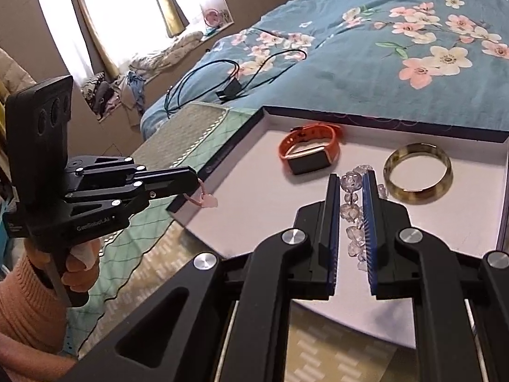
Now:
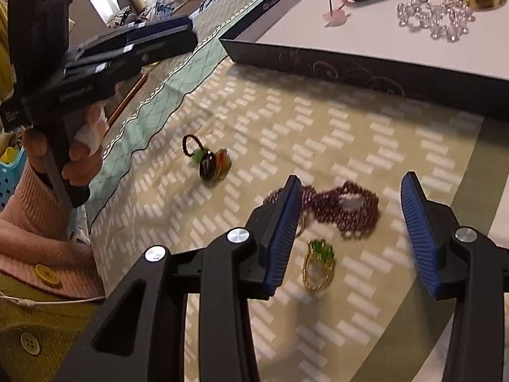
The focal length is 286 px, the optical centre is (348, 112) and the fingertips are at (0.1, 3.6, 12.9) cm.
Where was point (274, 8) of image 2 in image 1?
[218, 169]
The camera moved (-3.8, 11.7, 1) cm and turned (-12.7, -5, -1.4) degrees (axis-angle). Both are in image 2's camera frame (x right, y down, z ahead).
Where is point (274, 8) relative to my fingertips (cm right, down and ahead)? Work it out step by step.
Same point in image 1: (218, 169)
Lens distortion: too large to triangulate
Depth ≈ 32.0 cm
Right of the camera ≈ -9.0 cm
Down from the camera ≈ -12.5 cm
From the fingertips = (right, down, depth) - fingertips = (-9.0, -12.5, 32.0) - (0.1, 3.6, 12.9) = (-9.1, -16.1, 19.1) cm
Would closing now pinch that exact spot? no
